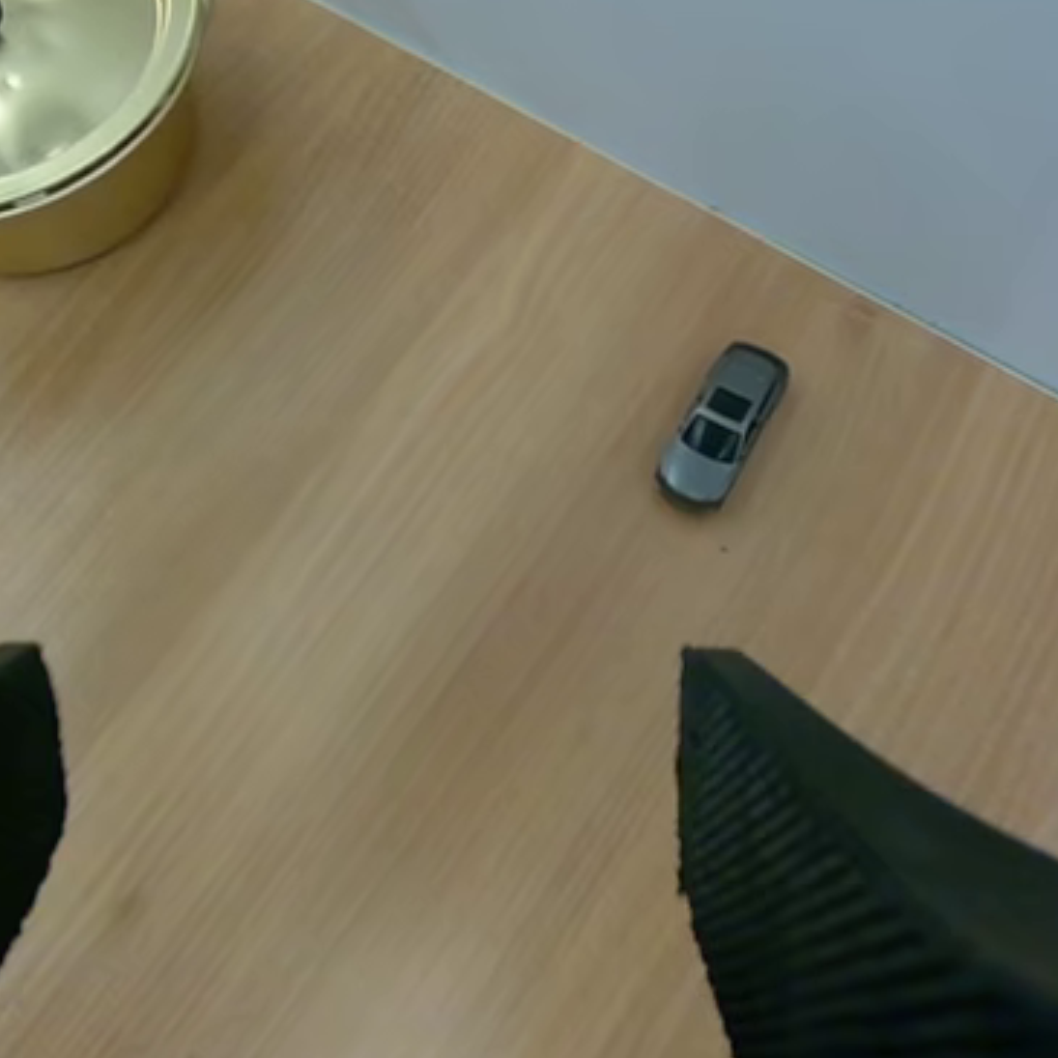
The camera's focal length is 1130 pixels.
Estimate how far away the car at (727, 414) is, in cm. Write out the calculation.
Real size ≈ 6.4 cm
Endpoints: (681, 502), (763, 348)
Size in the image = √((763 - 681)² + (502 - 348)²) = 174 px
Depth = focal length · real size / size in the image = 1130 · 6.4 / 174 = 41.6 cm
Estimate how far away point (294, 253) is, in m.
0.456
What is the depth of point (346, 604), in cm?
39.4
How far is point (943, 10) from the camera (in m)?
0.313
